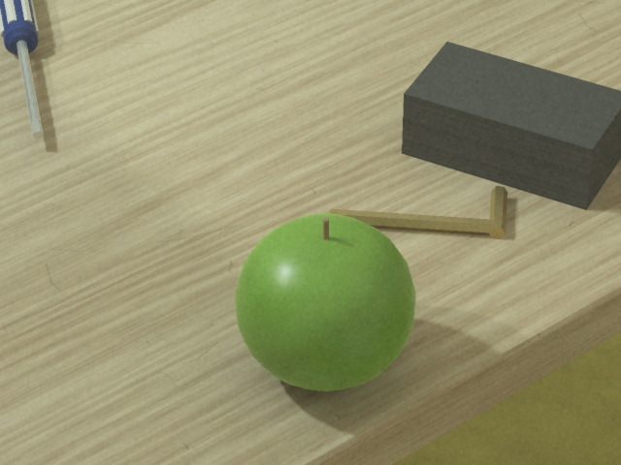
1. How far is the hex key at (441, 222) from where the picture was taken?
Looks like 1041 mm.
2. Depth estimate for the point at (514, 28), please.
Close to 1181 mm.
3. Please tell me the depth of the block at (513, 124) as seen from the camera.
I'd estimate 1051 mm.
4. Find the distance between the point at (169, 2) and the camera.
1201 mm, roughly.
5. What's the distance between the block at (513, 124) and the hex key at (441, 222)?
That's roughly 60 mm.
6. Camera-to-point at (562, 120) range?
Approximately 1053 mm.
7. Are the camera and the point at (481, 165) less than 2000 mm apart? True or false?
true
